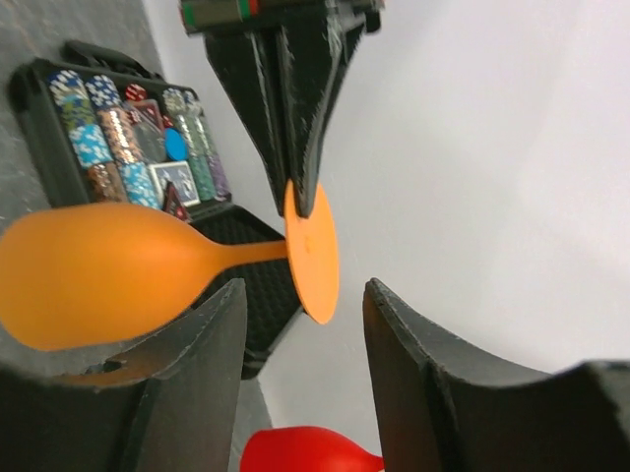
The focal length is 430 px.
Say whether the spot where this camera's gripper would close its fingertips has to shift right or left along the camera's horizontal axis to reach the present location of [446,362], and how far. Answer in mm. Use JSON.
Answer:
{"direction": "right", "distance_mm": 27}

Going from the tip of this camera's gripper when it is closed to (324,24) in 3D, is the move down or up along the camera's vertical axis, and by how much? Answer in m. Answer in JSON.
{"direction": "up", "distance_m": 0.093}

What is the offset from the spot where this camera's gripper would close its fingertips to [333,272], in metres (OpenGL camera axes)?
(0.013, -0.002, -0.077)

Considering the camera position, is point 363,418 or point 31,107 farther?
point 363,418

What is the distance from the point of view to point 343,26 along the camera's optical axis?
0.167 metres

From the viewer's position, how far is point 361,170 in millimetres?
720

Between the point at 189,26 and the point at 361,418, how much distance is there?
751mm

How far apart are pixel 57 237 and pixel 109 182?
0.933 feet

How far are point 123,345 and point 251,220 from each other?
0.320 m

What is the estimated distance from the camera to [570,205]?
2.108ft

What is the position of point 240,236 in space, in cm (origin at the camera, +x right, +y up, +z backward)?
(-12.4, -0.1, -70.8)

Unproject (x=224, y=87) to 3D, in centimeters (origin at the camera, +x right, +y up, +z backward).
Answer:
(-3.7, 6.0, -17.2)

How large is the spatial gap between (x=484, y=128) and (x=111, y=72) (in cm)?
54.0

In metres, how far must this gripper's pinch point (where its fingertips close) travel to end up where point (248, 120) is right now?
0.075

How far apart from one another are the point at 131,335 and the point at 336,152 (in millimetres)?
556

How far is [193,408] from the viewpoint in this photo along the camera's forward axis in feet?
0.256

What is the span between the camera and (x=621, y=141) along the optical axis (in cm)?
61.4

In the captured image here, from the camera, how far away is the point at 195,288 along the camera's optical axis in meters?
0.220

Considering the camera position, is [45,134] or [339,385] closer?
[45,134]

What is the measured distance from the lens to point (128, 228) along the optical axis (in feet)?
0.689

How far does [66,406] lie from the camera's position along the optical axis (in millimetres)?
43

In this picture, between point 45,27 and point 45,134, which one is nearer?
point 45,134

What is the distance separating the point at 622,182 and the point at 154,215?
0.668 m

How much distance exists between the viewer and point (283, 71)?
0.164 m

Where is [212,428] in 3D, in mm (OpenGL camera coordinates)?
(-23, -43, -93)

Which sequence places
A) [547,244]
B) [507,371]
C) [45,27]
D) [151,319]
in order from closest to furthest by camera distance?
[507,371] < [151,319] < [45,27] < [547,244]

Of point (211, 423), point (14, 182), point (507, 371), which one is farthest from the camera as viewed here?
point (14, 182)
